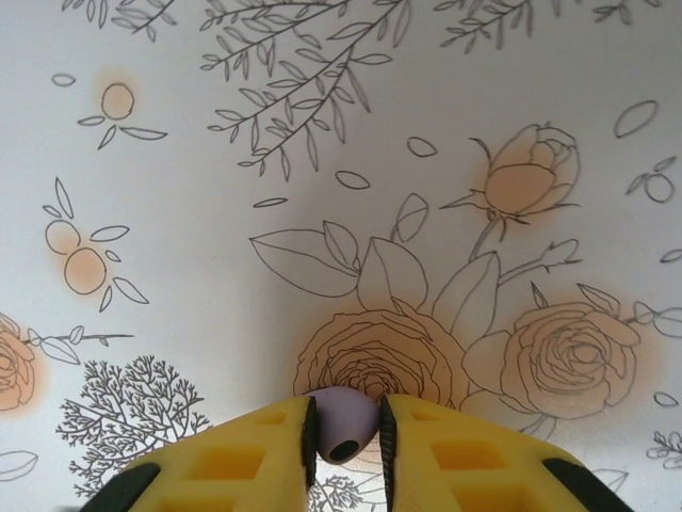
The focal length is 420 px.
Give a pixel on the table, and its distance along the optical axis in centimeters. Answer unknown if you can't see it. (x=212, y=212), 9.5 cm
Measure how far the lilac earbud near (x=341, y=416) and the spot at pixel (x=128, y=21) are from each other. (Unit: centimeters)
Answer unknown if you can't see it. 9.9 cm or so.
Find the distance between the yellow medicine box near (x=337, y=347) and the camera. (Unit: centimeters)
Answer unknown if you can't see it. unknown
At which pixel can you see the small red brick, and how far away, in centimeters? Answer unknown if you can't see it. unknown
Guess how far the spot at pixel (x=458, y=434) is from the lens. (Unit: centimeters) Roughly 7.1 cm.
